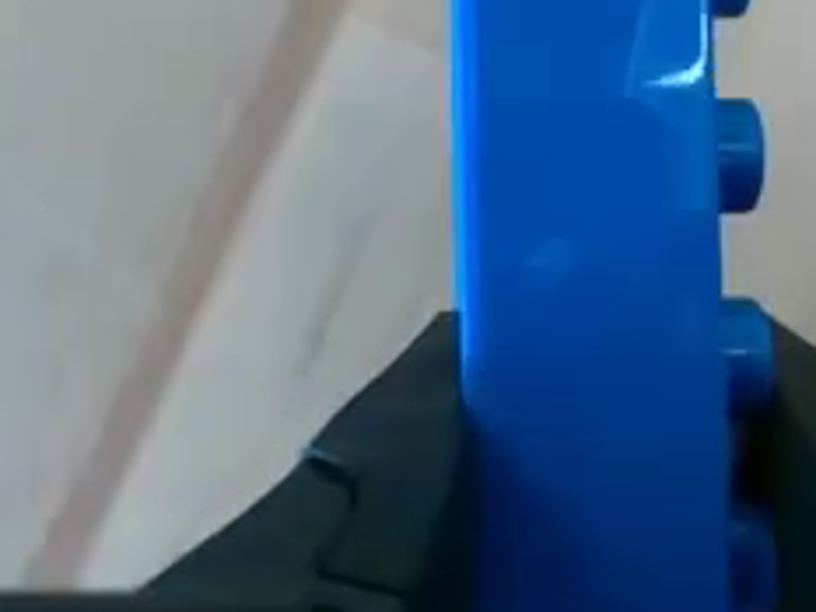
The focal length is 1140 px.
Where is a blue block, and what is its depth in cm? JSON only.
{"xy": [607, 152], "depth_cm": 8.3}
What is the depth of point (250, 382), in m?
0.16
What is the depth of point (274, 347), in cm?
15.6
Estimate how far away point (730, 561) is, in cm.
8.5
